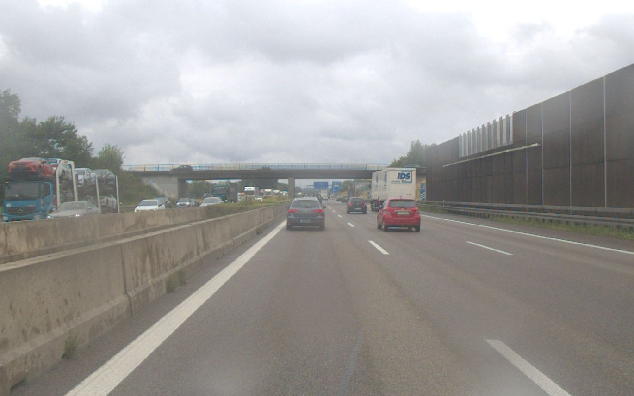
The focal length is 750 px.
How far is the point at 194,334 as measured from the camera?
830cm

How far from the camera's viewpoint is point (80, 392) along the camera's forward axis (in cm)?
585

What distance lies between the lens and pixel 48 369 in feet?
21.0

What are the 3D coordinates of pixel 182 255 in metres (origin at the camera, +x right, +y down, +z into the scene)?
(-2.39, 0.97, 13.29)

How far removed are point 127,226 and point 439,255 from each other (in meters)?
11.1

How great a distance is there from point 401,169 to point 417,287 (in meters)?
53.8

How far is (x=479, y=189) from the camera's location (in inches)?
2544

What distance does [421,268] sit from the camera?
15.9 meters

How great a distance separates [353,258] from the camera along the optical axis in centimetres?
1865

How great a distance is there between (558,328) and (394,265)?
26.4 ft

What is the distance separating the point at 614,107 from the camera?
115 feet

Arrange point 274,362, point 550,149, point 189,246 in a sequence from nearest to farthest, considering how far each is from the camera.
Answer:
point 274,362
point 189,246
point 550,149

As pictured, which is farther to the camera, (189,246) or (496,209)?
(496,209)

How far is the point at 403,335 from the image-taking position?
8340mm

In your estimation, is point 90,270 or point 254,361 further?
point 90,270

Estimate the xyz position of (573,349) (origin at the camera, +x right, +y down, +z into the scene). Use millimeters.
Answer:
(2609, 1467, 7579)

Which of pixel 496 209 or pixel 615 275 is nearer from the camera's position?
pixel 615 275

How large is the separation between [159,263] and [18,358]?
5.50 meters

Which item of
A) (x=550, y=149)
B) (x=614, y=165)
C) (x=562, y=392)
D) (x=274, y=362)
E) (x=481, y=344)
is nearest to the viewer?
(x=562, y=392)

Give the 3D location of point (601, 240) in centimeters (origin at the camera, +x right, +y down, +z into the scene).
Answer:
(1035, 146, 2702)

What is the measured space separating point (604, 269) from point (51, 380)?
12982 mm

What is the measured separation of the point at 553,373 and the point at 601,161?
108 ft

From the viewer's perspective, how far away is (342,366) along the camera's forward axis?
671cm
